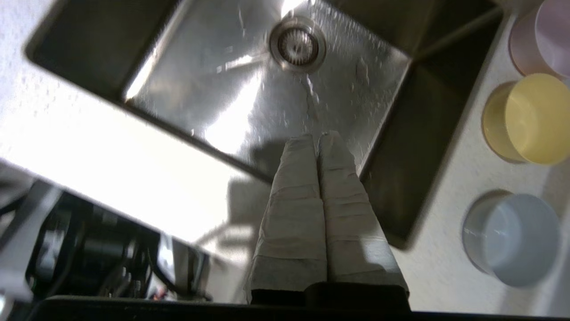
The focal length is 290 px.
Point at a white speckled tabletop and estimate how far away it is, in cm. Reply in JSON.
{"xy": [449, 214], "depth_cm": 39.6}
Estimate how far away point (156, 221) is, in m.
0.317
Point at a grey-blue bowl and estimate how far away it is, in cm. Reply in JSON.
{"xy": [512, 238], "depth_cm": 40.3}
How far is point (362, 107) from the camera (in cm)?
61.5
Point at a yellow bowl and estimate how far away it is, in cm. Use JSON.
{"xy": [530, 117], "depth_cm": 40.8}
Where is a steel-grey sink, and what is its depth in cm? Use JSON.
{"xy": [249, 84], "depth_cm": 57.6}
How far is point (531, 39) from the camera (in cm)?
39.4
